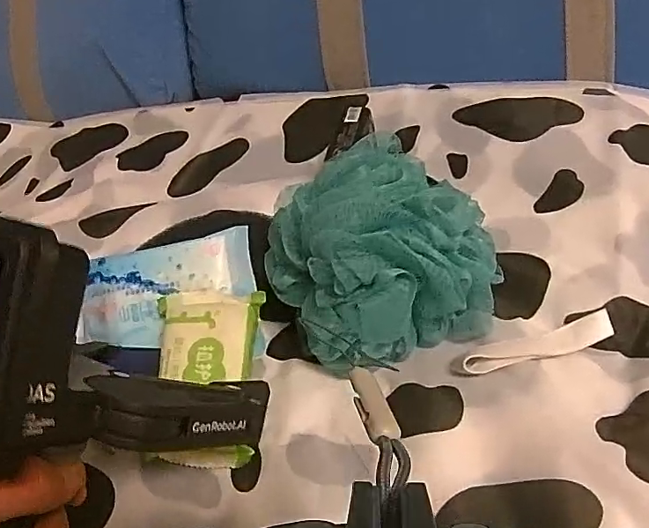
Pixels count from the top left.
farther from camera: pixel column 612, row 214 or pixel column 56, row 396?
pixel column 612, row 214
is the camera less than 10 centimeters away from pixel column 299, row 507
Return a boolean.
false
the depth at pixel column 178, row 479, in centimetres?
around 33.6 centimeters
Is pixel column 146, row 479 nearer the camera than pixel column 151, row 70, or is it the reverse?
pixel column 146, row 479
Estimate the camera's range to pixel column 214, row 83. Report lengths in centimetres.
around 68.3 centimeters
What's the straight distance from pixel column 56, row 396 over to pixel column 178, row 479, in centimetres?
around 14.9 centimeters
